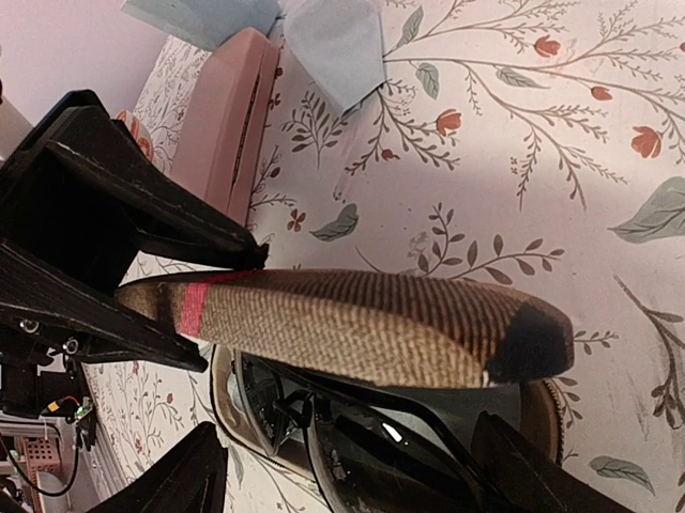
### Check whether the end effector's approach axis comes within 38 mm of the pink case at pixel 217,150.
no

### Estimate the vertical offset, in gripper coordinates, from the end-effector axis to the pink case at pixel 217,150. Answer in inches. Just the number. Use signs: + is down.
-2.3

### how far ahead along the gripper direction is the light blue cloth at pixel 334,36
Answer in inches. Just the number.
5.2

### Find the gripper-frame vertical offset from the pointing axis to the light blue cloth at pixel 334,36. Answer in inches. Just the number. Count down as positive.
-4.6

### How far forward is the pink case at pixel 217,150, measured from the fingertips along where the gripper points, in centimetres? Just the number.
13.8

